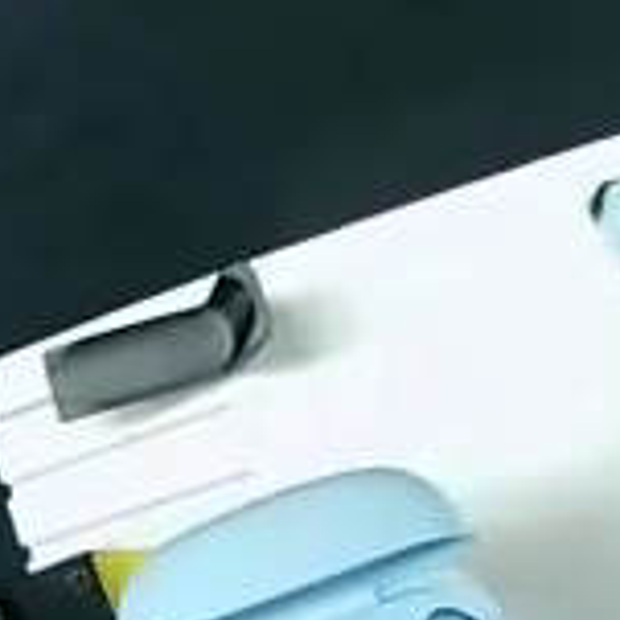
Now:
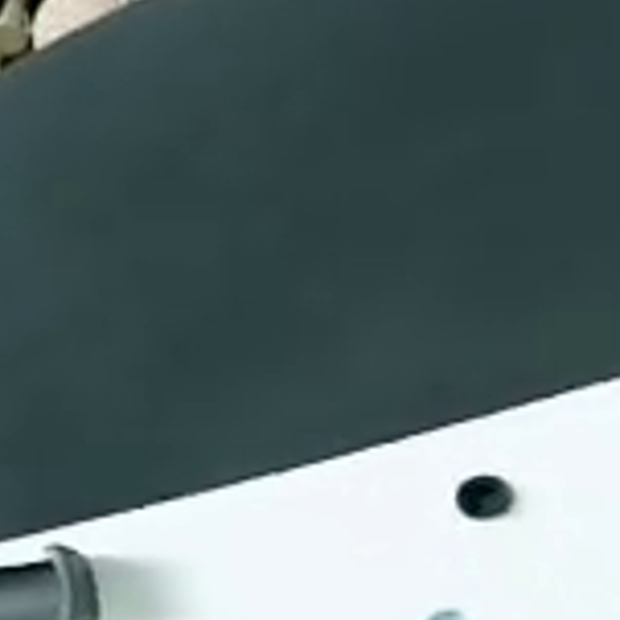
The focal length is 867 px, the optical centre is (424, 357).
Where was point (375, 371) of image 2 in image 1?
[480, 118]
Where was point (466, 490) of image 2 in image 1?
[598, 195]
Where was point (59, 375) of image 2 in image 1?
[149, 153]
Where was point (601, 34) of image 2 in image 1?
out of view
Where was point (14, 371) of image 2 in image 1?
[93, 156]
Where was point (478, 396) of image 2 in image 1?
[573, 133]
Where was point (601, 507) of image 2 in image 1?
out of view
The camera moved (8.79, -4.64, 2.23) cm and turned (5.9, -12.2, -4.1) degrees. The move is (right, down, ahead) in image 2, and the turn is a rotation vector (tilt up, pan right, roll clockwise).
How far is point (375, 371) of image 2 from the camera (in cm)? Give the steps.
Same point in image 1: (480, 118)
Lens distortion: too large to triangulate
Depth: about 22.8 cm
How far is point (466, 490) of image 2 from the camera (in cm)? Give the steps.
Same point in image 1: (598, 195)
Lens distortion: small
Corrected for the turn = (598, 195) rotated by (-5.9, 12.2, 4.1) degrees = (807, 299)
Disparity in x = 807 - 466 = 341 px
Pixels from centre = 807 - 424 = 383 px
Depth = (focal length * move right - pixels from centre * move ahead) / disparity = (867 * 8.79 - 383 * 2.23) / 341 = (7620.93 - 854.09) / 341 = 6766.84 / 341 = 19.8 cm
